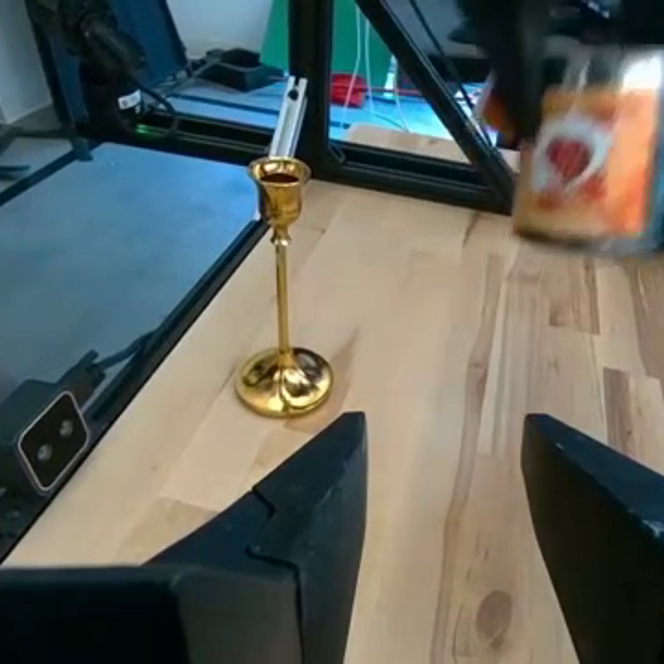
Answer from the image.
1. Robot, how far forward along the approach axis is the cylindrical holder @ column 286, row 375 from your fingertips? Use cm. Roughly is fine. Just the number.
28
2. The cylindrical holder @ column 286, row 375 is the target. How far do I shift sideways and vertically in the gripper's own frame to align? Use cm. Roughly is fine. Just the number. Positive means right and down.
[-9, 12]
